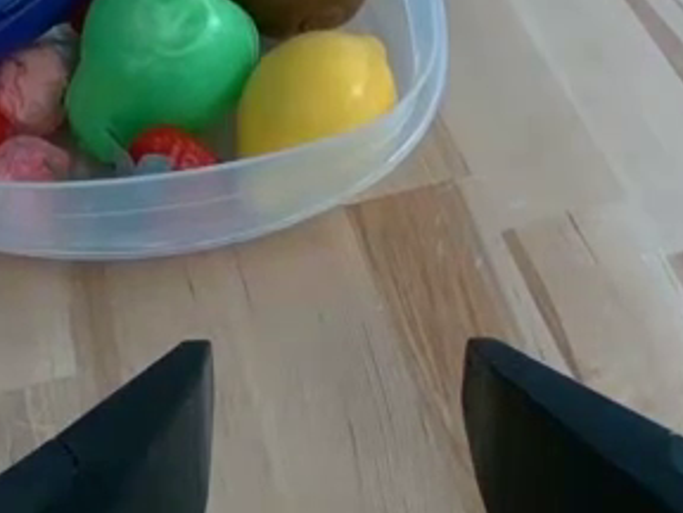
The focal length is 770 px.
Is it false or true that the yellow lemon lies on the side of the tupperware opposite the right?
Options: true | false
false
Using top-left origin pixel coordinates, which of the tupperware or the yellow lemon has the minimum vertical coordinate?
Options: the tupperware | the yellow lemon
the yellow lemon
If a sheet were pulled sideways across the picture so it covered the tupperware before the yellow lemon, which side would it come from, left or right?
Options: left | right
left
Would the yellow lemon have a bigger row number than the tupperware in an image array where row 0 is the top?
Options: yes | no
no
